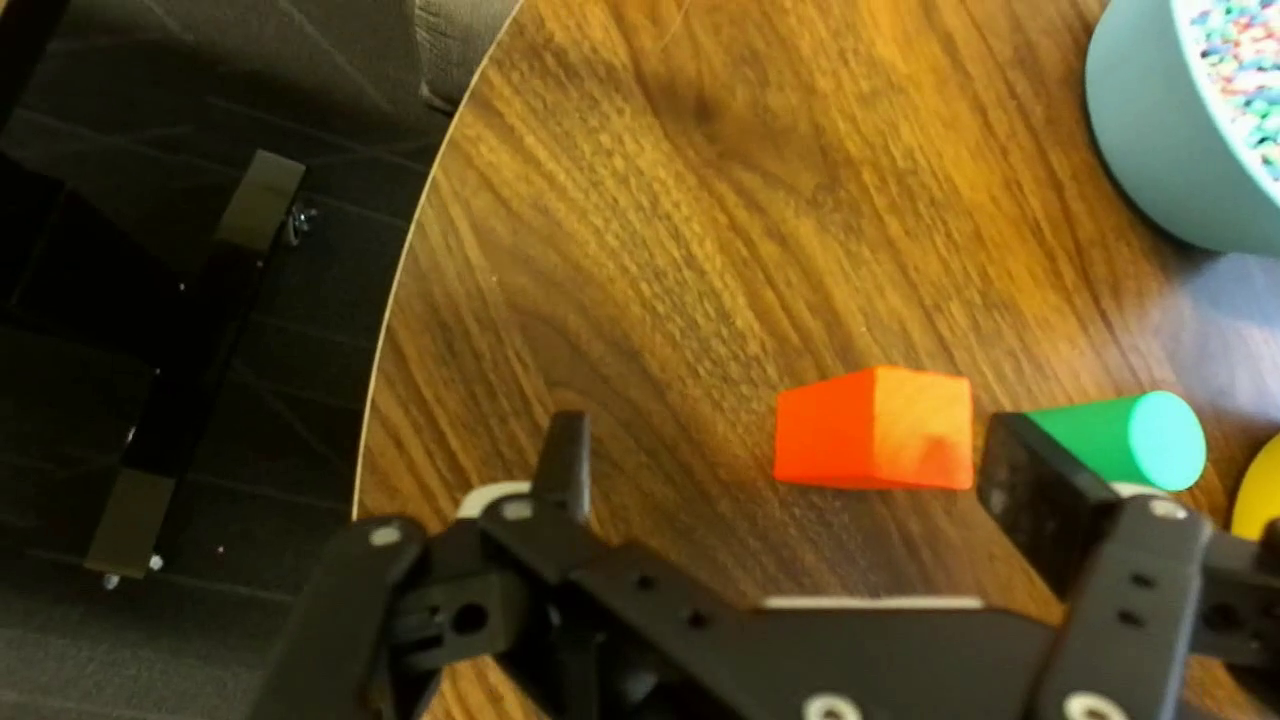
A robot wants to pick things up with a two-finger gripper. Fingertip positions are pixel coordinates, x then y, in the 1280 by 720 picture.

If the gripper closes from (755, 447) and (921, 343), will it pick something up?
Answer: Yes

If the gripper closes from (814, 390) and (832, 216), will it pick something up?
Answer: No

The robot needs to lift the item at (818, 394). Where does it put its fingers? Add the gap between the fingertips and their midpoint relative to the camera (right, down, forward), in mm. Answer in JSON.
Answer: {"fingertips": [[801, 332], [920, 530]], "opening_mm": 70, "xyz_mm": [65, 21, 222]}

